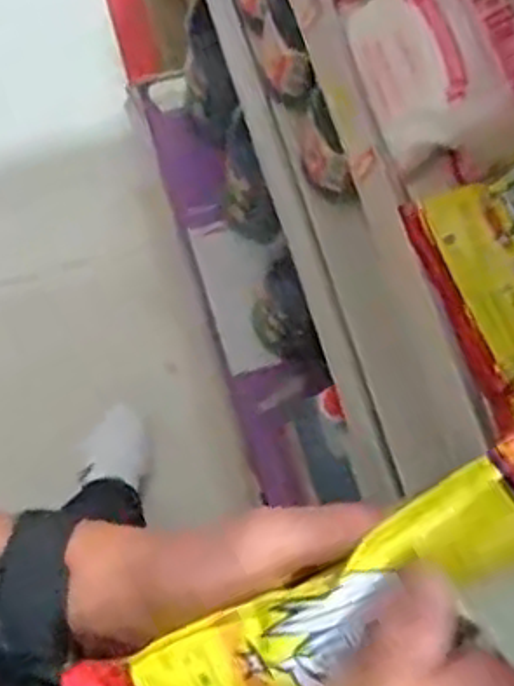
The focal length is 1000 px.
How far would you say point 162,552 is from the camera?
0.35 m

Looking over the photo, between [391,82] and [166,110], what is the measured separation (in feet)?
2.54

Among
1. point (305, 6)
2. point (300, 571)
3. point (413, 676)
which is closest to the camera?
point (413, 676)

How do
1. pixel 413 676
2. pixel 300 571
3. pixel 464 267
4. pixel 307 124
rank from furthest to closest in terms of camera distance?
pixel 307 124 → pixel 464 267 → pixel 300 571 → pixel 413 676

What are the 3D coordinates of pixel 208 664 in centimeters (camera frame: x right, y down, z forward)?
(-1.6, 10.8, 32.7)

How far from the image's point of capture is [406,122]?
73.2 cm

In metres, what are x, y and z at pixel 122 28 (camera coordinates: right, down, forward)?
(-0.224, -0.515, 1.699)

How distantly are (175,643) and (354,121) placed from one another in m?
0.54

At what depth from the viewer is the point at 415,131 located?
0.73m

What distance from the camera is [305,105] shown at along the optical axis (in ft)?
3.30

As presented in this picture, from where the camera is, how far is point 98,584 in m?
0.35

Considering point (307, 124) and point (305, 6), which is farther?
point (307, 124)

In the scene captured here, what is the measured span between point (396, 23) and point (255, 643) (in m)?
0.52

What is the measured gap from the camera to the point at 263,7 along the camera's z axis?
3.502 feet

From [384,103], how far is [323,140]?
26.0 cm

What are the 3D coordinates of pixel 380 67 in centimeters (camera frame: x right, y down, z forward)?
(8.7, -19.4, 74.1)

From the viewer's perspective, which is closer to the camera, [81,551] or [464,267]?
[81,551]

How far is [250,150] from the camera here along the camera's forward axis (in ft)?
4.28

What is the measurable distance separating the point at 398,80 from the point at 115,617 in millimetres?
496

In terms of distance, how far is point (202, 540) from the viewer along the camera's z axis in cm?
34.5

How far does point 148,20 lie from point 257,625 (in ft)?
4.90

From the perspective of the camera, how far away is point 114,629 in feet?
1.15

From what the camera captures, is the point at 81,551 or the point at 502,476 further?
the point at 81,551
